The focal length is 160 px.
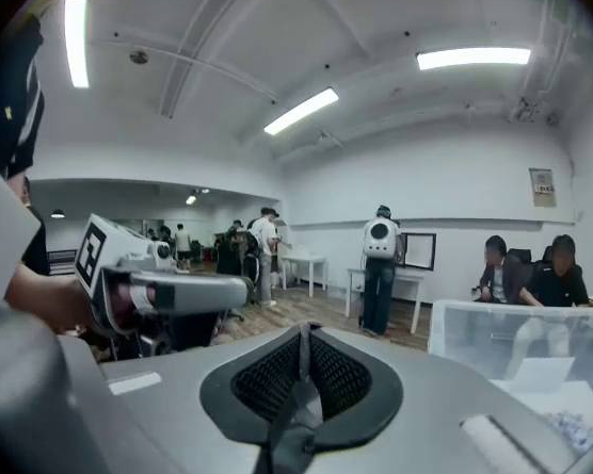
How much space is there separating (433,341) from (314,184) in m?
3.636

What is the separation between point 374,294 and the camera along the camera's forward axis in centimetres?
168.8

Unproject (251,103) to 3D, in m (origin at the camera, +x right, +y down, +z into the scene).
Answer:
(-0.776, -2.247, 2.270)

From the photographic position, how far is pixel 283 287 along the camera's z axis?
347.7cm

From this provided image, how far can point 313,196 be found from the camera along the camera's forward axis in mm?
3560

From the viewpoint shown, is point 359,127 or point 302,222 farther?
point 302,222

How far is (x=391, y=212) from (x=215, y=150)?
11.308ft

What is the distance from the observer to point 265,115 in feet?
8.433

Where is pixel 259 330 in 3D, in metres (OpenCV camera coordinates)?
(-0.479, 1.186, 1.842)

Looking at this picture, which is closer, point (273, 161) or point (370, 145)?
point (370, 145)

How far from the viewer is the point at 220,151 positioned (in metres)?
2.891

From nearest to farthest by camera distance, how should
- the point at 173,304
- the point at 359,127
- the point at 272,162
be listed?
the point at 173,304, the point at 359,127, the point at 272,162

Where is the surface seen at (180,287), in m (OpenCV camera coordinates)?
(-0.093, 0.039, 0.111)

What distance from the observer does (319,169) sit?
340.5 cm

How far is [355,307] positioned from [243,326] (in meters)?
1.776

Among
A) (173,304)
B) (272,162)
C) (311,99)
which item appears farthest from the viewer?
(272,162)

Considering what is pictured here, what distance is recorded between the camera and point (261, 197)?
377.7 cm

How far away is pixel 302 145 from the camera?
3150 millimetres

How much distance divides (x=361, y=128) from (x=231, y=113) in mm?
2277

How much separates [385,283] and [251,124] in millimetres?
3538

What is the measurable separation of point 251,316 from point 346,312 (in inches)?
55.21

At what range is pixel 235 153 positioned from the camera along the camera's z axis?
312.0 centimetres
